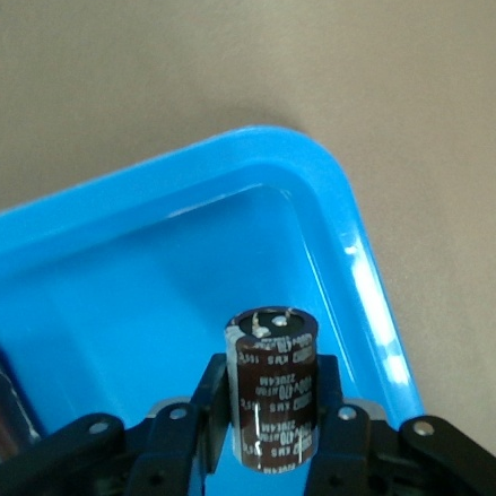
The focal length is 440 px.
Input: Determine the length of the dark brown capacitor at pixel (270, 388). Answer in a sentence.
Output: The actual length of the dark brown capacitor at pixel (270, 388) is close to 5.2 centimetres.
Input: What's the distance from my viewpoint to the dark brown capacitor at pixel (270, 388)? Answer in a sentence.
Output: The dark brown capacitor at pixel (270, 388) sits 13.2 centimetres from the camera.
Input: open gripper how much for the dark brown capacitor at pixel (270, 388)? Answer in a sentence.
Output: The dark brown capacitor at pixel (270, 388) is roughly 2.8 centimetres across.
